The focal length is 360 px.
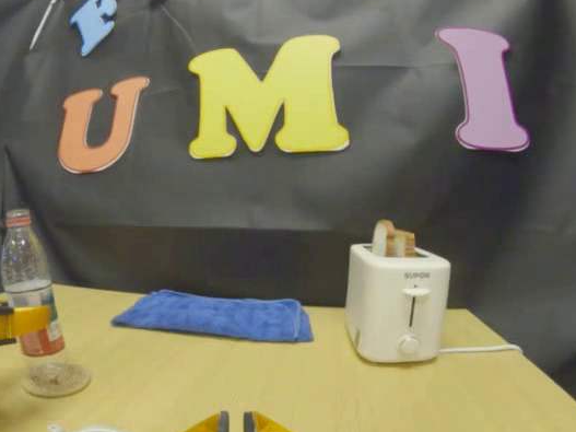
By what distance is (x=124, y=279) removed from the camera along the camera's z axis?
890mm

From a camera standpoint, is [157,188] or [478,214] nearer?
[478,214]

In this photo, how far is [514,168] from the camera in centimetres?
62.2

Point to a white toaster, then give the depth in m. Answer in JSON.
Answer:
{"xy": [398, 304], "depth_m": 0.453}

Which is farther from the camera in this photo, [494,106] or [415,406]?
[494,106]

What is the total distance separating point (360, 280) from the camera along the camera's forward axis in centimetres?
54.8

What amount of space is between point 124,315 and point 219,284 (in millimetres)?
257

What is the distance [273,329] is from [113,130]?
0.774m

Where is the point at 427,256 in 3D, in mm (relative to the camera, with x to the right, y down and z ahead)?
(221, 61, 535)

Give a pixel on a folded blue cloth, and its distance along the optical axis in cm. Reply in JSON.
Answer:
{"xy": [215, 315], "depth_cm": 63.6}

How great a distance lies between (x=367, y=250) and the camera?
0.615 m

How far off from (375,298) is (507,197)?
407 millimetres

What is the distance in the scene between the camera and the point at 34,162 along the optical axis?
1.012 m

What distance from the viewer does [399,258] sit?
1.659 ft

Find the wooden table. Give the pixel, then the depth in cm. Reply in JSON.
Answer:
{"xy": [414, 429], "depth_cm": 29.2}

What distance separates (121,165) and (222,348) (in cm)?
65.5

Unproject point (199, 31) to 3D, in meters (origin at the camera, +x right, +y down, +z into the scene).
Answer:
(-0.209, -0.592, 0.853)

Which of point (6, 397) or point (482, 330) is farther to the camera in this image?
point (482, 330)

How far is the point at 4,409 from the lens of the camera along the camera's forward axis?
24.8cm

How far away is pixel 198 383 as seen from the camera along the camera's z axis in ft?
1.277
